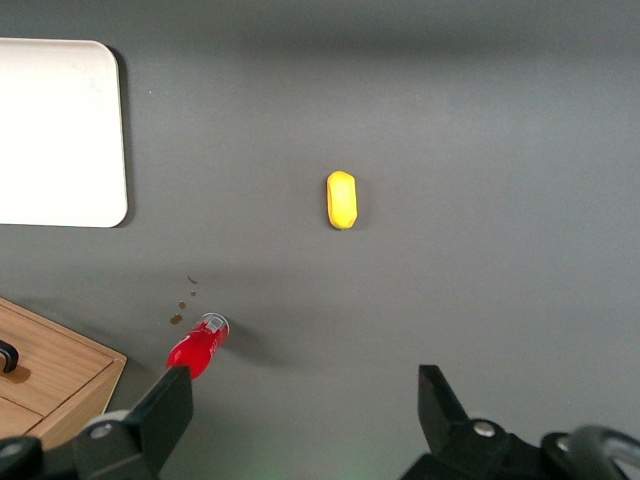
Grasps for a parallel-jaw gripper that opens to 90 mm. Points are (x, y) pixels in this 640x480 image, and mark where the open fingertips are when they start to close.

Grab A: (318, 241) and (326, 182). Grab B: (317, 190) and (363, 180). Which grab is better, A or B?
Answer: B

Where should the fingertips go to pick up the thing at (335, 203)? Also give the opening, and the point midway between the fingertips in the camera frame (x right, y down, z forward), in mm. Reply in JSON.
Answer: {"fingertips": [[322, 200], [362, 198]], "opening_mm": 58, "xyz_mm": [25, -60, 564]}

